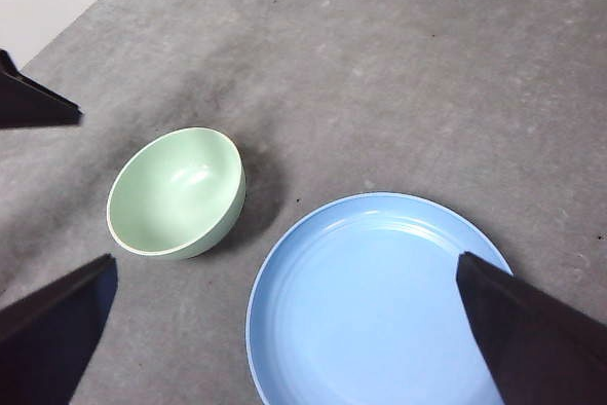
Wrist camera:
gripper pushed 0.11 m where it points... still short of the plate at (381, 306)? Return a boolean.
true
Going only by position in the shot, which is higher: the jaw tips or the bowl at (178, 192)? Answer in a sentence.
The bowl at (178, 192) is higher in the shot.
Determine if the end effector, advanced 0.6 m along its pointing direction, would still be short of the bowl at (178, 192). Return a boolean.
false
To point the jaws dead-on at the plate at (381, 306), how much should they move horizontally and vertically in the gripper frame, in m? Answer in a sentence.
Adjust 0.073 m to the right and 0.166 m down.
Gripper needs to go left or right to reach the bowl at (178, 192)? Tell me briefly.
Hmm, left.
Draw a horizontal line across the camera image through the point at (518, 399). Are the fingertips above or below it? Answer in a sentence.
In the camera image, the fingertips are above the point at (518, 399).
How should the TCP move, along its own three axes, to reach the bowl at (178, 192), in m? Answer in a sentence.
The fingertips will meet the bowl at (178, 192) after a gripper-frame move of 0.113 m to the left, 0.138 m down and 0.333 m forward.
